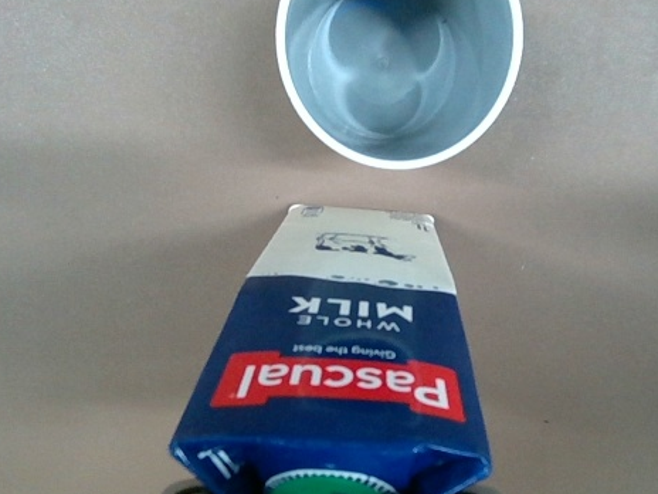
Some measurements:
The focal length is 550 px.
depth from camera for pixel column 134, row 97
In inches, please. 11.0 in
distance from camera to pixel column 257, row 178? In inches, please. 11.3 in
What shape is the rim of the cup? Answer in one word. Round
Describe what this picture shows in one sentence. A blue and white carton of Pascual whole milk with a green cap is seen upside down near a pale cup on a plain brownish surface.
